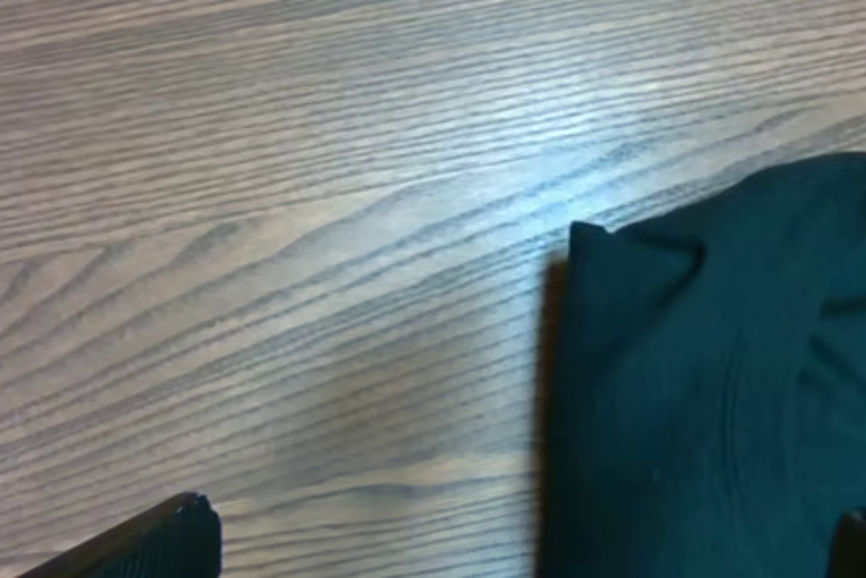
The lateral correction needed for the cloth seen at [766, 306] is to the right.
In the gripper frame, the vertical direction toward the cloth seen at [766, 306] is down.
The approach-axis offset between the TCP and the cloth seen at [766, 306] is 12.5 cm.
